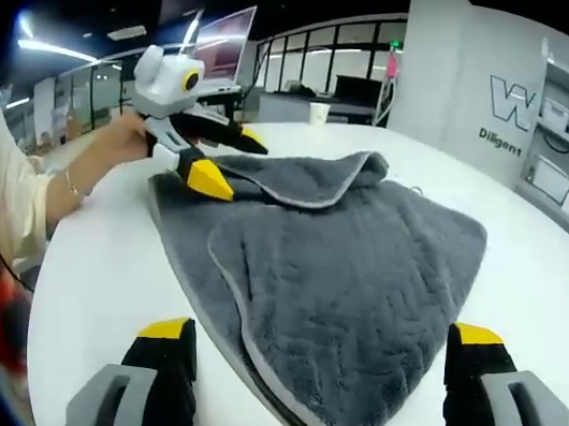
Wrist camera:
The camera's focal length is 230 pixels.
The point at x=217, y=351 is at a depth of 12.6 cm.
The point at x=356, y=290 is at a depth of 16.3 cm.
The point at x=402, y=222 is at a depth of 24.8 cm.
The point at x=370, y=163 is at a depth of 29.0 cm.
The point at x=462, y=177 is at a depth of 51.3 cm.
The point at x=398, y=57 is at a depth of 202.1 cm.
